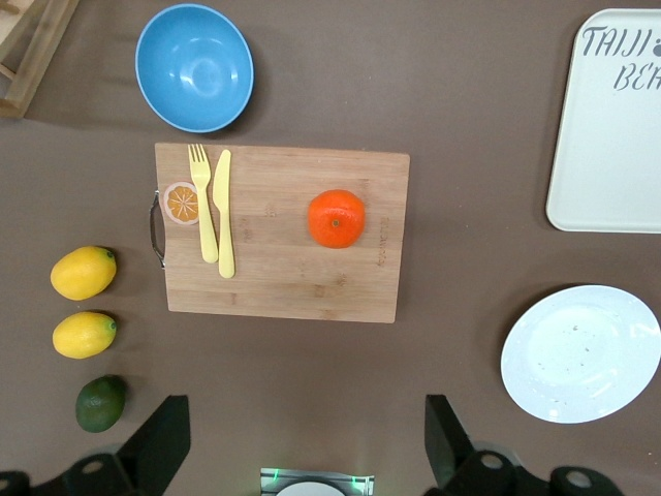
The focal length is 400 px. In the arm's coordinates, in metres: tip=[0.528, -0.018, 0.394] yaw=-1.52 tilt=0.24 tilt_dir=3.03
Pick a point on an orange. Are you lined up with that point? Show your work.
Orange: pixel (336, 217)
Going straight down, the gripper lands at: (335, 217)
Offset right in the picture ~ 0.001 m
Offset up in the picture ~ 0.000 m
Picture right, in the arm's axes = (cos(yaw), sin(yaw)) = (cos(-1.52), sin(-1.52)) = (0.051, -0.999)
Picture up, in the arm's axes = (-sin(yaw), cos(yaw)) = (0.999, 0.051)
Move = offset right * picture right + offset up * picture up = 0.001 * (0.051, -0.999) + 0.000 * (0.999, 0.051) = (0.000, -0.001) m
Goal = tip + move = (0.528, -0.018) + (0.000, -0.001) = (0.528, -0.019) m
Distance to move = sqrt(0.000**2 + (-0.001)**2) = 0.001 m
Lined up (within 0.02 m)? 0.001 < 0.02, so yes
